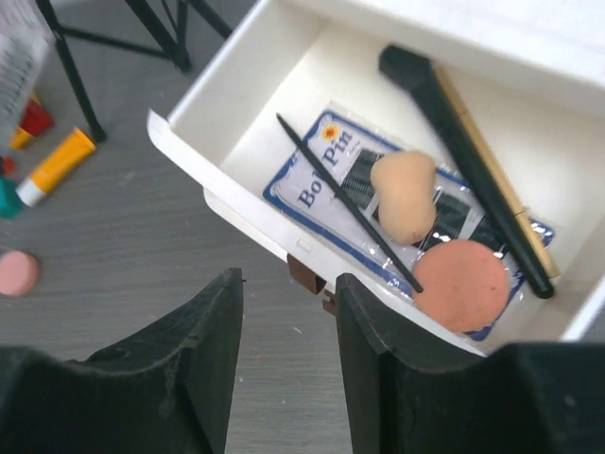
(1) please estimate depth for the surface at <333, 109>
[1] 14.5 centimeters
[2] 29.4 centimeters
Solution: [2] 29.4 centimeters
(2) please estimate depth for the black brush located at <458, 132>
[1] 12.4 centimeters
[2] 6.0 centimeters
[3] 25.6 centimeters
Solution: [3] 25.6 centimeters
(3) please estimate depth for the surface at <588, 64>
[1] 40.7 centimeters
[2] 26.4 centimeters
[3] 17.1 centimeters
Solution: [3] 17.1 centimeters
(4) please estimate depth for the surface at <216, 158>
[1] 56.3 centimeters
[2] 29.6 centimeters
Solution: [2] 29.6 centimeters
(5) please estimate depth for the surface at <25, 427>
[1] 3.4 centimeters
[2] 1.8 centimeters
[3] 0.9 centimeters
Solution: [1] 3.4 centimeters
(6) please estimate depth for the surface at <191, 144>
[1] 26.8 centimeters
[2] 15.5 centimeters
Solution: [1] 26.8 centimeters
